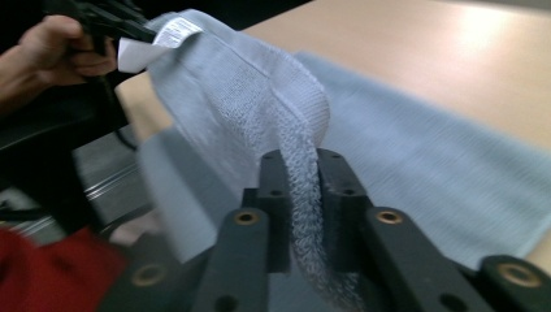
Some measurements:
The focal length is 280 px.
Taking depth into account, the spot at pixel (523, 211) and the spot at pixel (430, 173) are 7.4 centimetres apart.
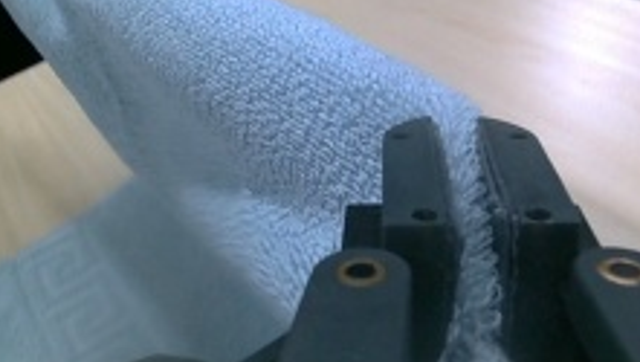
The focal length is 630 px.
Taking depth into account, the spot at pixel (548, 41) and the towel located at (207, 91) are 34.4 centimetres apart.
